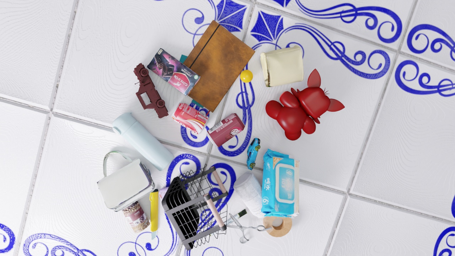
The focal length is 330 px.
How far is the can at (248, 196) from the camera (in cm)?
105.1
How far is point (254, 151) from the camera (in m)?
1.030
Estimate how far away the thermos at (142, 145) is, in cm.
99.8
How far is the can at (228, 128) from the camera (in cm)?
101.9
